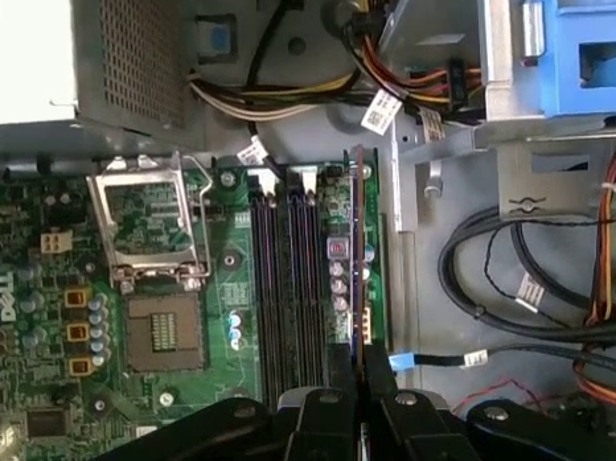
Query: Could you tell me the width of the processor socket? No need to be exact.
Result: 4 cm
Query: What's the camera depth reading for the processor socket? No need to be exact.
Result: 28 cm
